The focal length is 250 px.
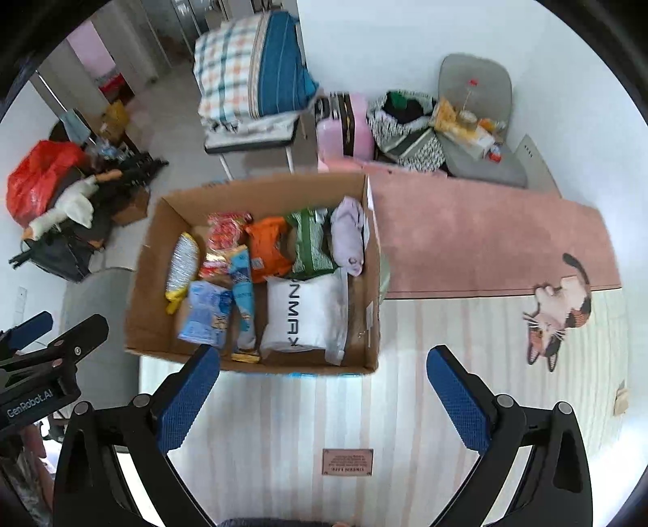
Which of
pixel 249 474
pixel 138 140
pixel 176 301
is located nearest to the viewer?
pixel 249 474

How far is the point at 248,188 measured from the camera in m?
0.33

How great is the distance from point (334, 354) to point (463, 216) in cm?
32.3

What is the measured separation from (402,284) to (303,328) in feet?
0.55

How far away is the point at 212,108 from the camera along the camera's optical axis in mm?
807

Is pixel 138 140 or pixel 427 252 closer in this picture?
pixel 427 252

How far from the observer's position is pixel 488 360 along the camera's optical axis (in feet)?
0.99

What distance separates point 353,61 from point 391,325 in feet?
3.44

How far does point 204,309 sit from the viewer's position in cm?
31.0

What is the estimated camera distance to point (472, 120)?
2.384 ft

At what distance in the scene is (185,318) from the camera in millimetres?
347

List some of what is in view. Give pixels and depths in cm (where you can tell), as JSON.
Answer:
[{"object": "orange bag", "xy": [267, 247], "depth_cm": 33.1}, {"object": "open cardboard box", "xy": [146, 276], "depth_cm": 29.8}, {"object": "light blue pack", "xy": [205, 312], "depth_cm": 30.9}, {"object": "silver mesh sponge", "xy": [182, 264]}, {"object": "pink band", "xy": [486, 243]}, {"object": "lilac cloth", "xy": [348, 235], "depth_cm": 32.3}]

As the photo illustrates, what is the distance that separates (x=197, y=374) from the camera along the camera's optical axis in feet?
0.27

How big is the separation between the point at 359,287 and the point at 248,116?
35.78 inches

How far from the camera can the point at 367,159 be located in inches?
36.56

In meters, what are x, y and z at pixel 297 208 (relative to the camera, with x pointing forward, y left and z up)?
(0.368, 0.038, 0.100)

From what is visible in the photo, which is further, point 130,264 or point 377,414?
point 130,264

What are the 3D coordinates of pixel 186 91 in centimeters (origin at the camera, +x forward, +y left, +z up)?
(201.6, 158.8, 215.8)
